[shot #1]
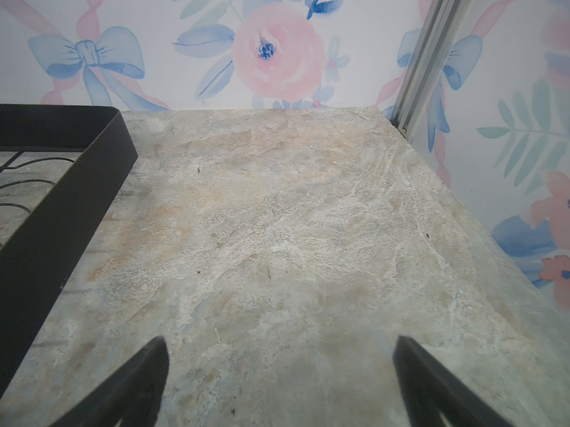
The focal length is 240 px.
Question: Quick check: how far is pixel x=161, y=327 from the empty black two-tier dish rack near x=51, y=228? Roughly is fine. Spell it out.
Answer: four inches

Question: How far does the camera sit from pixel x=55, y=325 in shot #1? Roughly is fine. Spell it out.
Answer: seven inches

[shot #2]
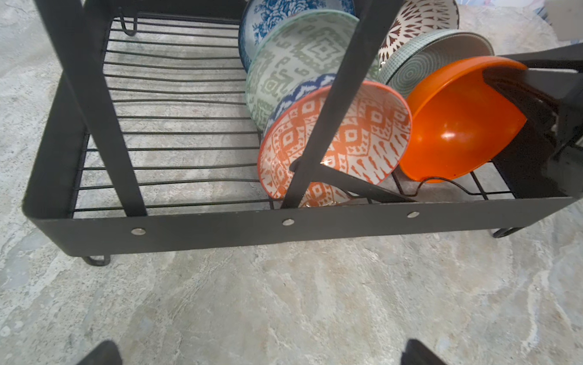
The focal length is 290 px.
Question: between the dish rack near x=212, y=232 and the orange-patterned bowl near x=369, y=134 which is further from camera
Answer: the orange-patterned bowl

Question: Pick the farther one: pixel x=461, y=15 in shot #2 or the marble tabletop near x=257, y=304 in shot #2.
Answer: pixel x=461, y=15 in shot #2

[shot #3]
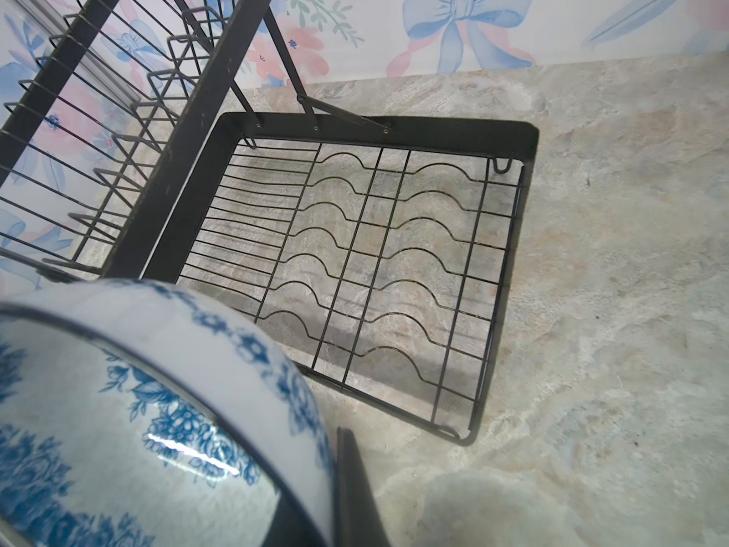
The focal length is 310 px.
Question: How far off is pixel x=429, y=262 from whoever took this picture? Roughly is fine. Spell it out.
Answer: fourteen inches

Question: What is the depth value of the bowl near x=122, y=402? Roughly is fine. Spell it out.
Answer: four inches

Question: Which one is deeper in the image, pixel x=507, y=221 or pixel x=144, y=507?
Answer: pixel x=507, y=221

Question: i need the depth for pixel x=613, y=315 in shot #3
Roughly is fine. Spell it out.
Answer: twelve inches

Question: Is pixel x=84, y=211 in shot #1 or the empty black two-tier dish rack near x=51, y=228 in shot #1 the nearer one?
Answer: the empty black two-tier dish rack near x=51, y=228 in shot #1

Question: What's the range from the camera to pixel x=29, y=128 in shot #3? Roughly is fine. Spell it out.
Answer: nine inches

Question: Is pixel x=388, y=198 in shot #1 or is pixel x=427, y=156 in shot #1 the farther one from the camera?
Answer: pixel x=427, y=156 in shot #1

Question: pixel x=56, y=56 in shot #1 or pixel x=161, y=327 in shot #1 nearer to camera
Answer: pixel x=161, y=327 in shot #1

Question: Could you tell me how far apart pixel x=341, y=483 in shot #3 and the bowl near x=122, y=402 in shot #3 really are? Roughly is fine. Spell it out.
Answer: four inches

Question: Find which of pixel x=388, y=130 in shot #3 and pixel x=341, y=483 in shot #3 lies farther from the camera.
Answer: pixel x=388, y=130 in shot #3

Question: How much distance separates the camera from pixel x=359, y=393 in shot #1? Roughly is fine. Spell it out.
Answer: six inches

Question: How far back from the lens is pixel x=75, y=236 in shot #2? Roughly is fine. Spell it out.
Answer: six inches

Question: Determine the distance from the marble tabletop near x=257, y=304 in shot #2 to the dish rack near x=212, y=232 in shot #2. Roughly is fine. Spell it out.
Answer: three inches

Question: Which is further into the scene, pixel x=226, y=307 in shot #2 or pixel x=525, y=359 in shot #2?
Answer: pixel x=525, y=359 in shot #2

